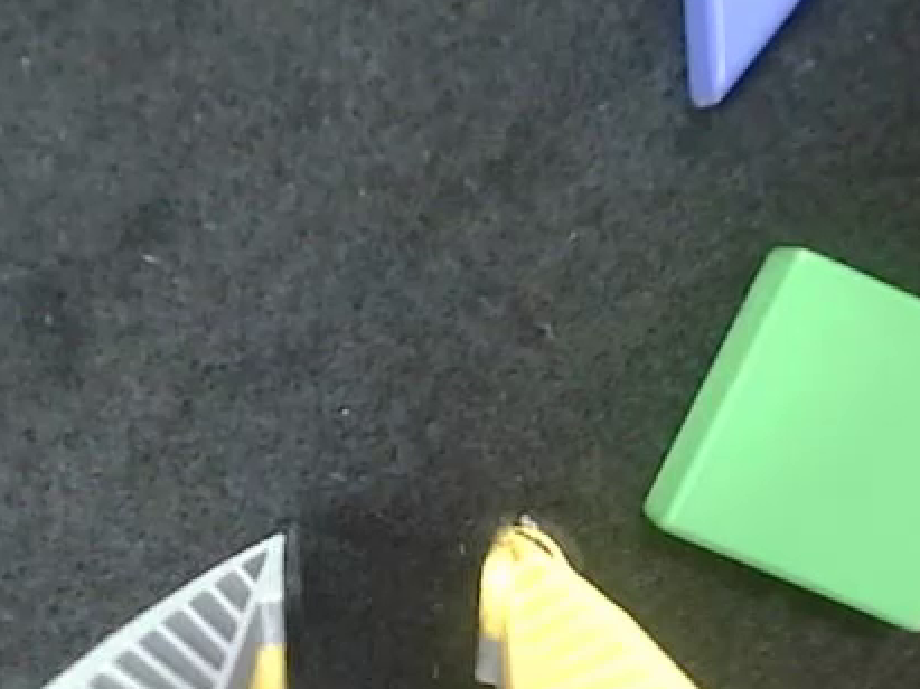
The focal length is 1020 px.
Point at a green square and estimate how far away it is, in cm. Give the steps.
Position in the image: (853, 439)
Endpoints: (791, 582), (919, 298)
Apparent span = √((919 - 791)² + (582 - 298)²) = 312 px
Physical span ≈ 3.8 cm
Depth = focal length × physical span / apparent span = 1020 × 3.8 / 312 = 12.4 cm
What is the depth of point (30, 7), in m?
0.128
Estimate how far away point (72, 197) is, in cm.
13.3
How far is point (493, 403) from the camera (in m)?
0.137
